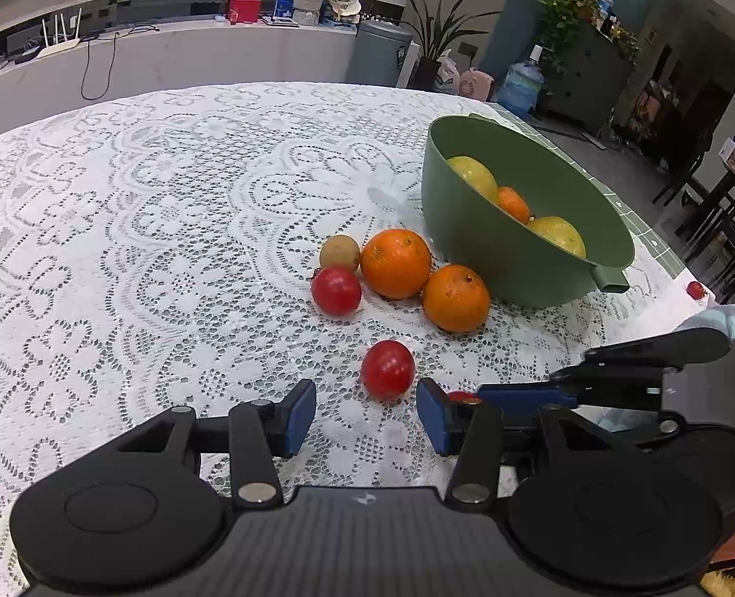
Query: The point at (162,241) and the point at (635,280): how much farther off is the second one? A rough figure will do.
Result: 148 millimetres
Query: I need to know which is nearer the camera, the point at (132,84) or the point at (493,579).
Result: The point at (493,579)
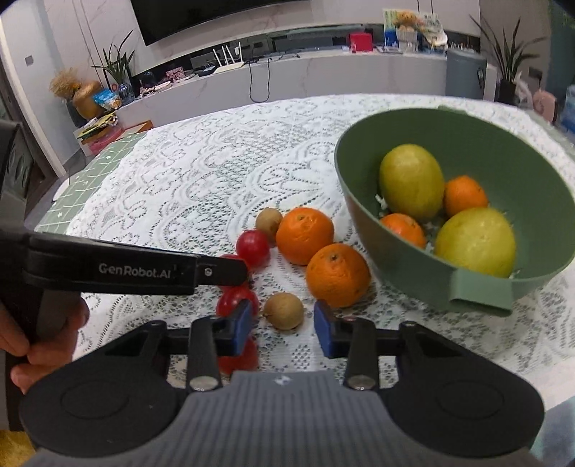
Query: The point at (285,296) and the point at (110,211): how much farther off is the second one? A rough figure will do.
Result: 168 millimetres
Query: I need to know which is nearer the camera, the point at (198,208) or the point at (431,205).
Result: The point at (431,205)
